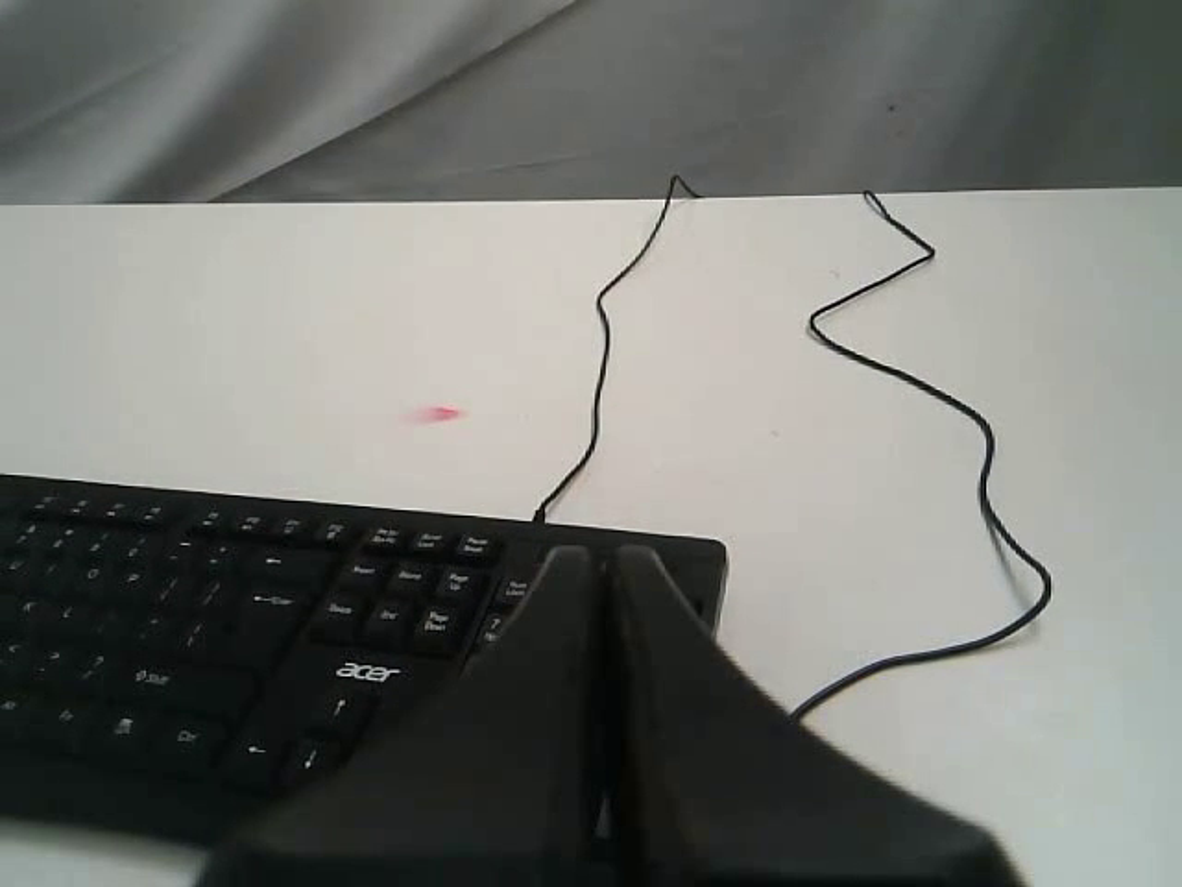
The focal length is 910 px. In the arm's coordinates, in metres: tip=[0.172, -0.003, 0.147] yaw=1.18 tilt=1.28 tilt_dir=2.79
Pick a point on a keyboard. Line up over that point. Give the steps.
Keyboard: pixel (207, 647)
Where the gripper would land: below the image
Gap right in the image: about -0.149 m
Gap up in the image: about 0.128 m
Image right, in the arm's axes = (cos(yaw), sin(yaw)) = (cos(1.18), sin(1.18)) = (0.381, 0.925)
Image up, in the arm's axes = (-sin(yaw), cos(yaw)) = (-0.925, 0.381)
Move = gap right * image right + gap up * image up = -0.149 * (0.381, 0.925) + 0.128 * (-0.925, 0.381) = (-0.175, -0.089) m
New position = tip + move = (0.172, -0.003) + (-0.175, -0.089) = (-0.003, -0.092) m
Length of the move = sqrt((-0.175)^2 + (-0.089)^2) = 0.196 m
Lined up before moving (within 0.02 m)? 0.196 >= 0.02, so no
